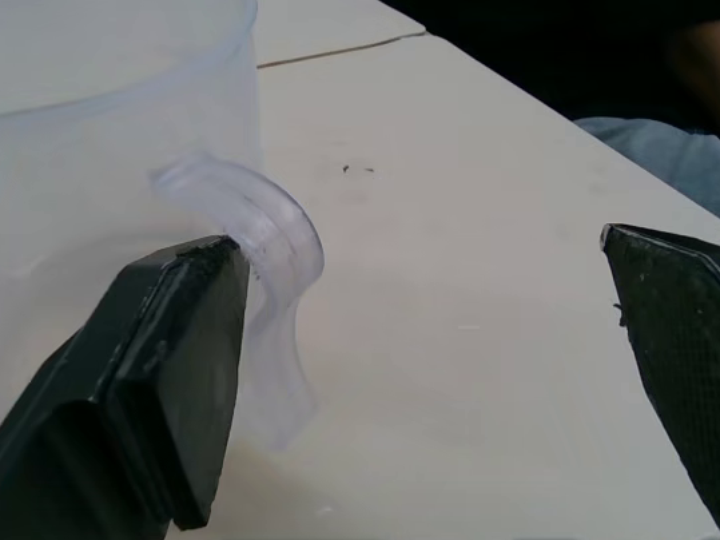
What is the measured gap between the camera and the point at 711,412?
6.6 cm

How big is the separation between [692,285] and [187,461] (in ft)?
0.23

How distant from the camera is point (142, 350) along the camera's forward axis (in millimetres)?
59

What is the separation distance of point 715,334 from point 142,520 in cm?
7.6

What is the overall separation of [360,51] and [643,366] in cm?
28.3

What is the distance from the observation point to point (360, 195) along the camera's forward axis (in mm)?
215

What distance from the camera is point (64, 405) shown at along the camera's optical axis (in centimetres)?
5.5

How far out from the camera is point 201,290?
0.232 ft

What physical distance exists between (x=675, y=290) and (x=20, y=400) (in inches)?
3.34

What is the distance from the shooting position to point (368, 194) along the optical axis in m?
0.22

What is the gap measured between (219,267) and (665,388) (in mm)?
69

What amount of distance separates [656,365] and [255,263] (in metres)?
0.07

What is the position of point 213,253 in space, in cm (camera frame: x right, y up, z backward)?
(-2.2, 0.3, -8.1)

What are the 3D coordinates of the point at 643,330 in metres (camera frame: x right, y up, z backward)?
(0.046, -0.010, -0.084)

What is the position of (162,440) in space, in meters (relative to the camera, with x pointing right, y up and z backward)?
(-0.023, -0.020, -0.060)

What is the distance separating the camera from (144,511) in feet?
0.21

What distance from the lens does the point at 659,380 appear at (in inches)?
3.08

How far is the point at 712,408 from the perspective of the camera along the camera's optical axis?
6.6 cm
